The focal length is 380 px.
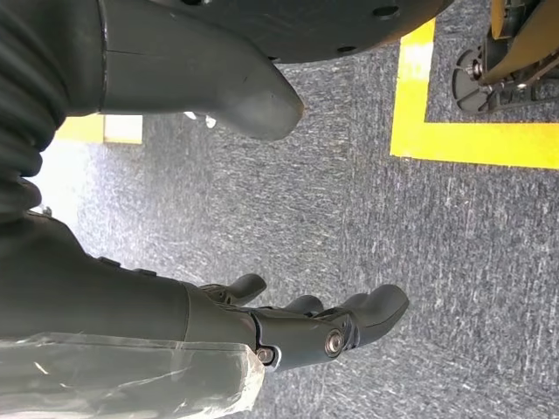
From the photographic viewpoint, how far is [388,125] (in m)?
0.687

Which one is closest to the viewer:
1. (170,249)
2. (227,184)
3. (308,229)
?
(308,229)

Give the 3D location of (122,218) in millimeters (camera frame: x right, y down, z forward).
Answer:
(-737, 44, 1819)

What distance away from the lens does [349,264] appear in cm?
77.1

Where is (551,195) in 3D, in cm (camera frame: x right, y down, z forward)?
(37.2, -1.9, 48.9)

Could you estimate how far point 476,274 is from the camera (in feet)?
1.873

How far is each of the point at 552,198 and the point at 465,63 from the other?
237mm

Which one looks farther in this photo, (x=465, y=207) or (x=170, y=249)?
(x=170, y=249)

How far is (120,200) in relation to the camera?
6.023 feet

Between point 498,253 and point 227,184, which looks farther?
point 227,184

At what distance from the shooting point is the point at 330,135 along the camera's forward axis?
31.36 inches

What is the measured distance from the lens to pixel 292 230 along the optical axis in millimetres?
903

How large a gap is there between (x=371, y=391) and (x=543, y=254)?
42.8cm

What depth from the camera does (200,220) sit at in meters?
1.241

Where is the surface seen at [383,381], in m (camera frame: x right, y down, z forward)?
(0.204, 0.337, 0.715)

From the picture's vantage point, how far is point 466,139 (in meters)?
0.576

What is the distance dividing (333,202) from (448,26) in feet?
1.253

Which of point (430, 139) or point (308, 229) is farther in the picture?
point (308, 229)

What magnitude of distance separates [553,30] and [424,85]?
35.6cm

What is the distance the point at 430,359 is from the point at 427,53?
52.7 cm

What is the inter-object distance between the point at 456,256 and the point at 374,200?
18.6 centimetres

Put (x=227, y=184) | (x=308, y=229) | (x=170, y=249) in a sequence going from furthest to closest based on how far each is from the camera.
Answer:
(x=170, y=249) → (x=227, y=184) → (x=308, y=229)

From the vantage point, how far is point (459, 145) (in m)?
0.585
